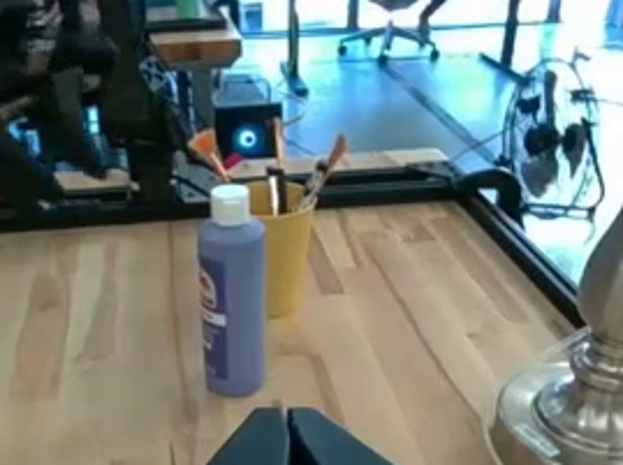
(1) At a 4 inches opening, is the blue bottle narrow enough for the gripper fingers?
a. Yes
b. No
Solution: a
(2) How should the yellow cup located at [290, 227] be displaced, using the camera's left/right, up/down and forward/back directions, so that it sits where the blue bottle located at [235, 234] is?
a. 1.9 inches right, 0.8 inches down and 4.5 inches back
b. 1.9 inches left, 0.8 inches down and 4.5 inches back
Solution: b
